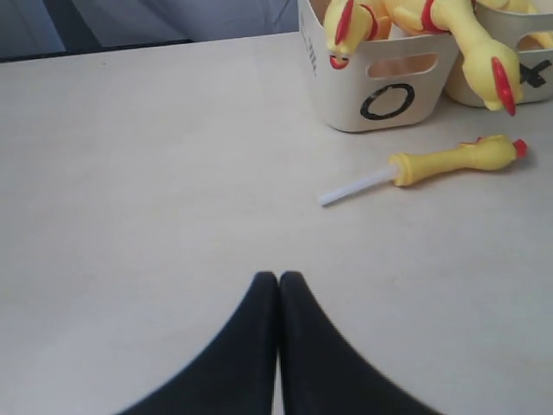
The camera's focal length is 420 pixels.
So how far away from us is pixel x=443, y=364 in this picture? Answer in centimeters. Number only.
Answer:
38.0
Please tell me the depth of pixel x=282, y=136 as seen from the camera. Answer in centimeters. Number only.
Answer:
56.8
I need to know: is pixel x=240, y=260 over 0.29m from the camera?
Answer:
Yes.
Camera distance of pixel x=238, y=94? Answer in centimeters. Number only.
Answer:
62.5
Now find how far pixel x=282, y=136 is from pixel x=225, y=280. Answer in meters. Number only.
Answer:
0.218
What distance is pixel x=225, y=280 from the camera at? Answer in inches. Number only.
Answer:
17.3
